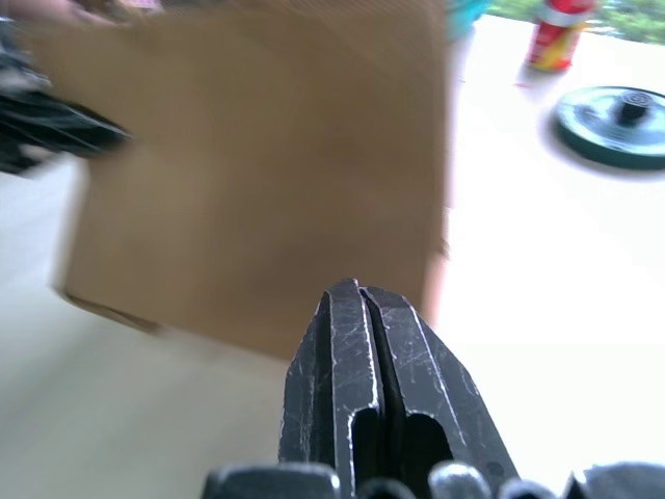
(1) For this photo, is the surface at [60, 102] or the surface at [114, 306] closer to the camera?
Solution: the surface at [60, 102]
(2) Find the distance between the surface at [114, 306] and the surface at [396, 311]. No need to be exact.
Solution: 19 centimeters
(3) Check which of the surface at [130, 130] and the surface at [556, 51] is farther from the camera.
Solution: the surface at [556, 51]
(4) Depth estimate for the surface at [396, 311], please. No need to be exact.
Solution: 8 centimeters
